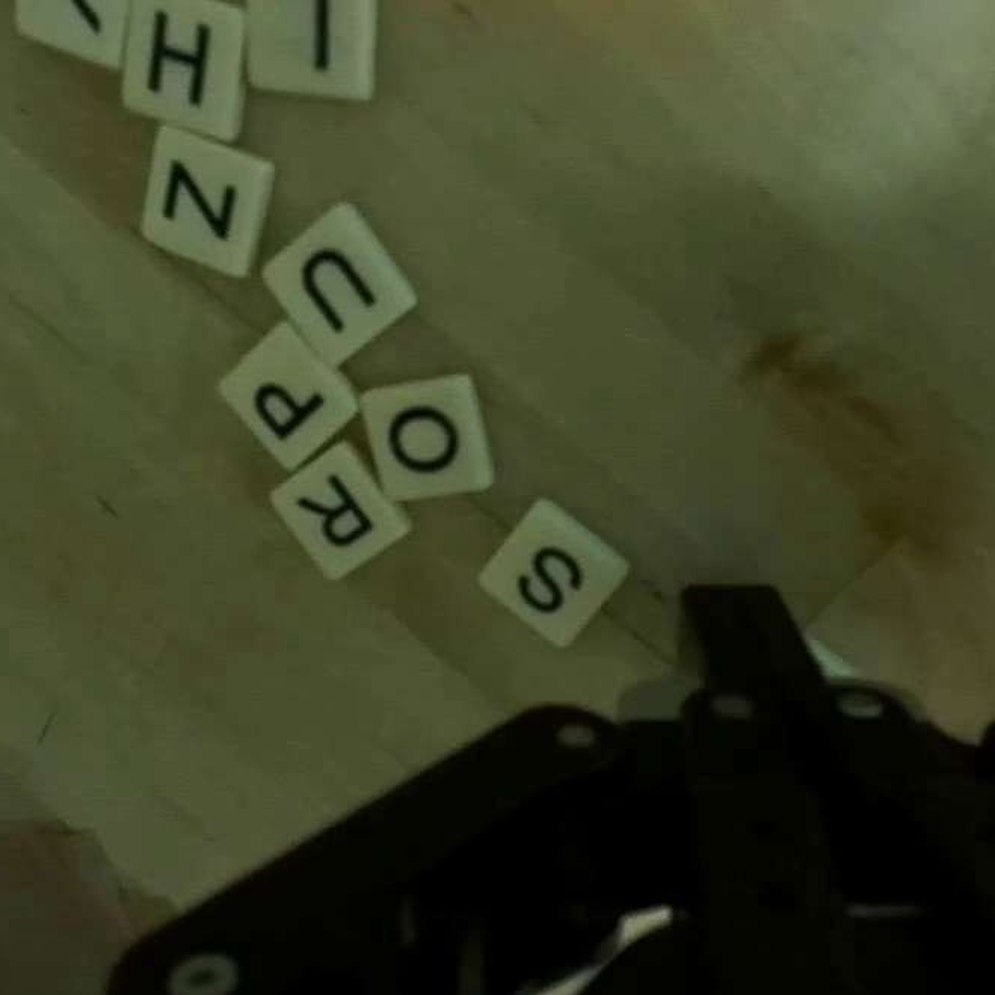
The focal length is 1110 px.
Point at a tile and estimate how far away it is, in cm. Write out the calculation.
Location: (338, 284)
Endpoints: (301, 236), (376, 334)
Size in the image = sqrt((376 - 301)**2 + (334 - 236)**2) = 123 px
Physical size ~ 1.9 cm
Distance from the camera = focal length * physical size / size in the image = 1110 * 1.9 / 123 = 17.1 cm
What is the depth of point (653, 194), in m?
0.16
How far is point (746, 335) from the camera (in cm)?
16.0
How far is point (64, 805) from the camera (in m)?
0.23
